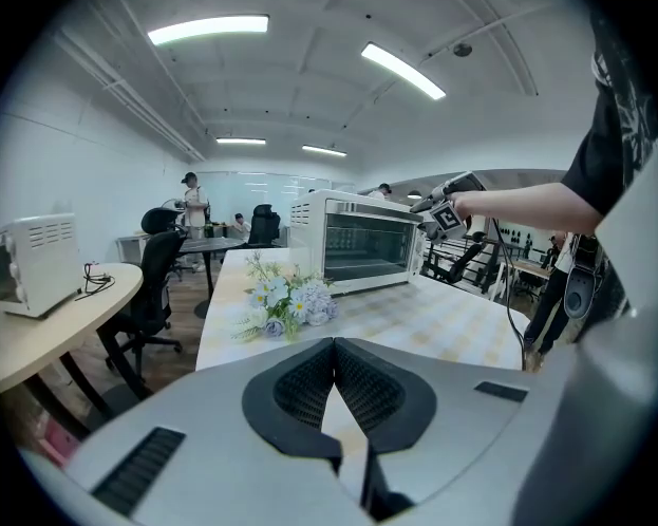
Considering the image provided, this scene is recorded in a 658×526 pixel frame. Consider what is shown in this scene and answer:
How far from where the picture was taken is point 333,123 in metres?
3.840

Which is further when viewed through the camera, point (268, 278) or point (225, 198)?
point (225, 198)

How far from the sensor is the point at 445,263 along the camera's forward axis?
2.176 m

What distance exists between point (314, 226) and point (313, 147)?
480.2cm

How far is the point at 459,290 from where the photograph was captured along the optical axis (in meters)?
0.524

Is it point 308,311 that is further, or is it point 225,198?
point 225,198

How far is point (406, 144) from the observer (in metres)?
3.494

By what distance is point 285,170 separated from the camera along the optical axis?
15.724 feet

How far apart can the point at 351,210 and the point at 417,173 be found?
4367 millimetres

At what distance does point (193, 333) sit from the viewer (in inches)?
49.72

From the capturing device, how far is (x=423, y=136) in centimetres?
296.4

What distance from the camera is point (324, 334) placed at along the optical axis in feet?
1.012

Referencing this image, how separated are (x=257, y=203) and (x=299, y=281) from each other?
17.768 feet

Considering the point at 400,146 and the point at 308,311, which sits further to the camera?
the point at 400,146

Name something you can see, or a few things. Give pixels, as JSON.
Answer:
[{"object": "oven", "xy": [358, 240]}]

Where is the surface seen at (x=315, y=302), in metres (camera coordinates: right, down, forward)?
(-0.028, 0.080, 0.316)

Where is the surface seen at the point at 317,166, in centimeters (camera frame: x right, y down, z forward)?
(-42.3, -338.5, 506.8)

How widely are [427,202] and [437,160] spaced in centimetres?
401.9
